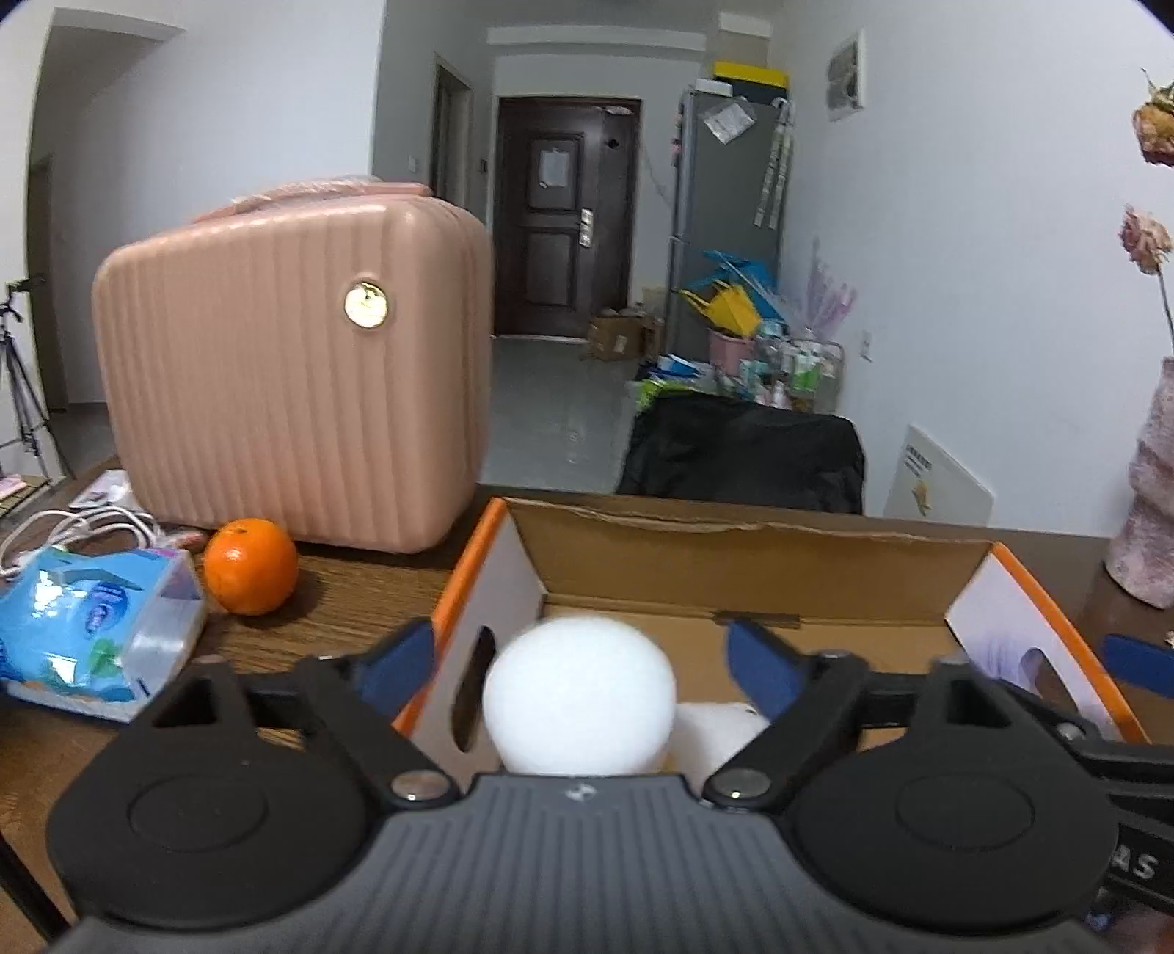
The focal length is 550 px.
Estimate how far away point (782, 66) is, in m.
2.173
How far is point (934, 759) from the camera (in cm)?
5.6
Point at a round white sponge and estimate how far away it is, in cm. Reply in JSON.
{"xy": [580, 697], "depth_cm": 15.3}
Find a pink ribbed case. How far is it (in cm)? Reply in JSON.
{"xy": [254, 402], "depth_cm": 29.9}
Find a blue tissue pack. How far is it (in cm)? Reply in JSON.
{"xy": [136, 604], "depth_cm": 20.8}
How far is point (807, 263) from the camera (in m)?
2.086
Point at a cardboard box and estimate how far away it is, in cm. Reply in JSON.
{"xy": [613, 336], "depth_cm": 396.8}
